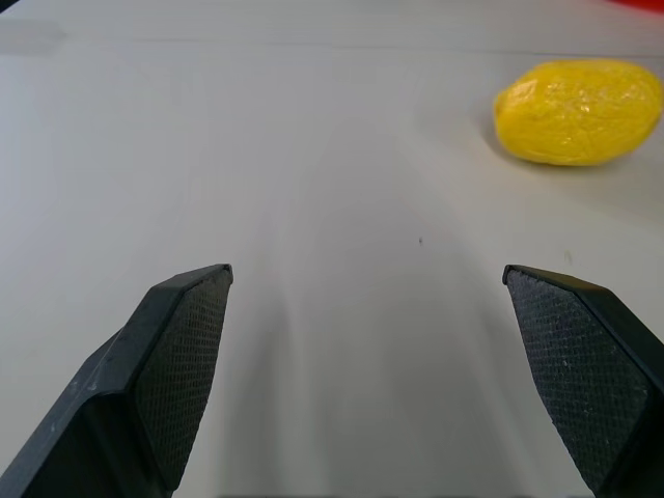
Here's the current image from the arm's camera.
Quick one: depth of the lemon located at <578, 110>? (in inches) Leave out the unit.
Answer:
7.2
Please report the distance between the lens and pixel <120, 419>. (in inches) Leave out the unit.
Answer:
2.3
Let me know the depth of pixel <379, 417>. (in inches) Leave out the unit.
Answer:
4.8
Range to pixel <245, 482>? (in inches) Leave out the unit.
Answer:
4.3
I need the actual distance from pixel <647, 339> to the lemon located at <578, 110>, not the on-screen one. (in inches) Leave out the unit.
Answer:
6.1
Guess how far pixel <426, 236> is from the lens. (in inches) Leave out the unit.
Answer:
6.8
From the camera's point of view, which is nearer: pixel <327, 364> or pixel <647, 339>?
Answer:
pixel <647, 339>
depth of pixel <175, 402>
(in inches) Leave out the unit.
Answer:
2.7
